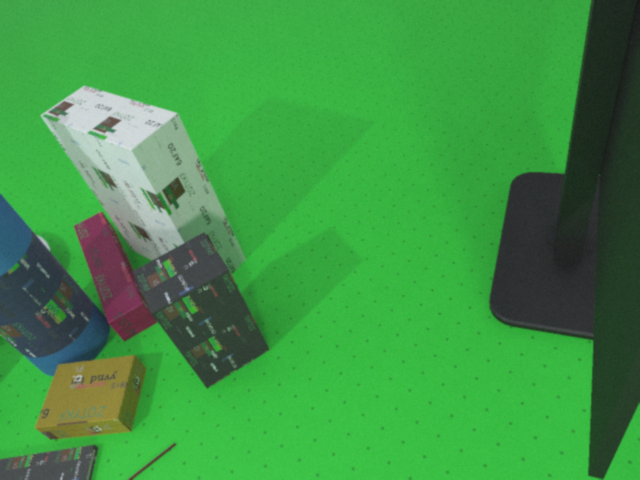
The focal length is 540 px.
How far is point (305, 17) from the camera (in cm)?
108.6
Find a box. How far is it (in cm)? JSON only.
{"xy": [201, 309], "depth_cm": 47.4}
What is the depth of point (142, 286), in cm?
47.1
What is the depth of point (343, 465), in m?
0.46
